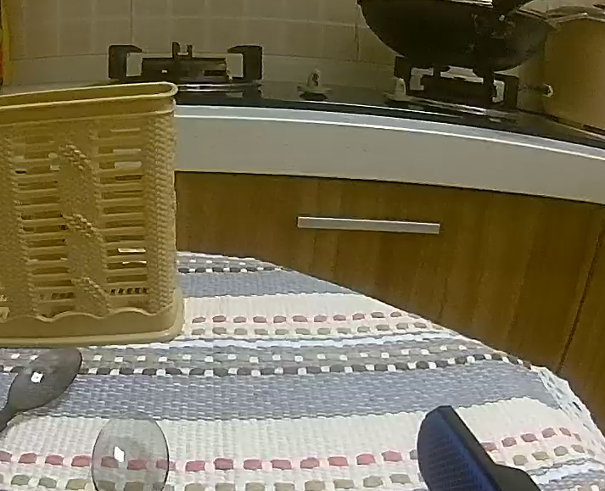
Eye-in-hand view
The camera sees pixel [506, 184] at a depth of 48.5 centimetres.
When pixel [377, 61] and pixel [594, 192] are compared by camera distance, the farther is pixel [377, 61].
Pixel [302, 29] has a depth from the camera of 95.6 centimetres.
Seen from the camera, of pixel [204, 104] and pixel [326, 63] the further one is pixel [326, 63].
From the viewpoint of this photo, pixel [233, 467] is 21.3 centimetres away.
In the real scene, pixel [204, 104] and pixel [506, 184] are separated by 31.0 centimetres, point to point.
